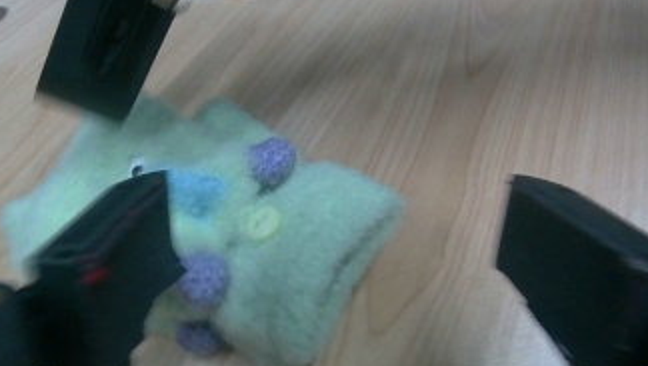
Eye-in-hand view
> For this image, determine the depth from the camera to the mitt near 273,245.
13.1 centimeters
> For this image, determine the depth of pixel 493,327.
12.9 centimeters
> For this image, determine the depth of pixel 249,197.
14.3 centimeters
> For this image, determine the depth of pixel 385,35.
23.0 centimeters
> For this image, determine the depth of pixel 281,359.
12.1 centimeters
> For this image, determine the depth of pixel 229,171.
14.7 centimeters
